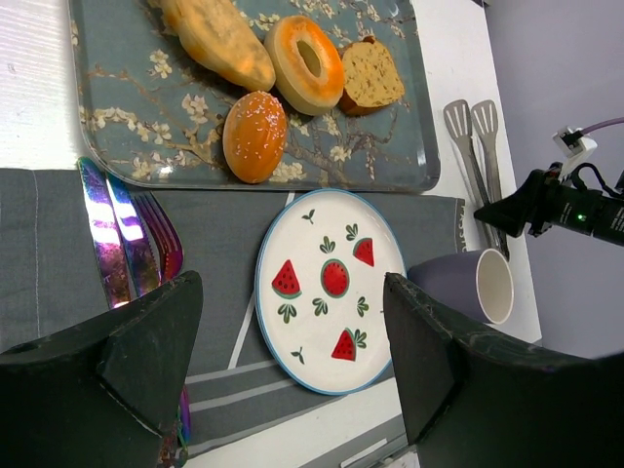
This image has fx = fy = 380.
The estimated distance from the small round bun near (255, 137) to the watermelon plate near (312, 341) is 19.7 cm.
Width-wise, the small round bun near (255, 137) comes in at 5.4 cm.
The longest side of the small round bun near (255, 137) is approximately 8.1 cm.
